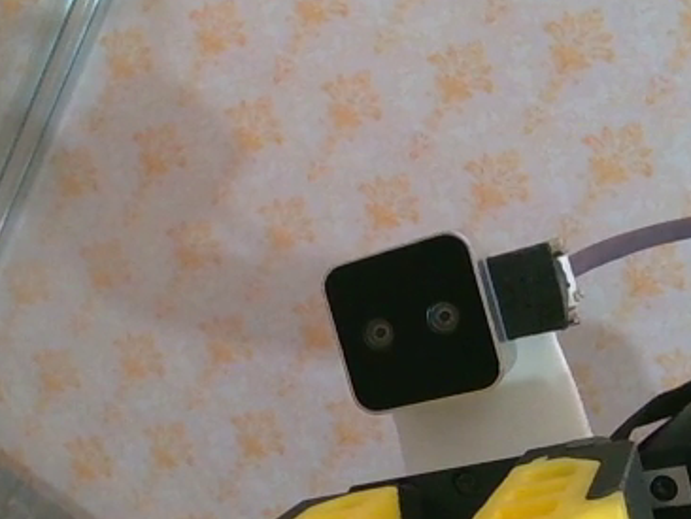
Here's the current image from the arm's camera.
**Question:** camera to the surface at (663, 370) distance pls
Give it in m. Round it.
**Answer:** Approx. 0.61 m

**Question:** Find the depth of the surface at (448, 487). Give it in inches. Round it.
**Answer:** Approx. 7 in

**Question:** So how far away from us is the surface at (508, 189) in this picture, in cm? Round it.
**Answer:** Approx. 64 cm

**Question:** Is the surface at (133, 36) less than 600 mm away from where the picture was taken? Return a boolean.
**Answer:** False

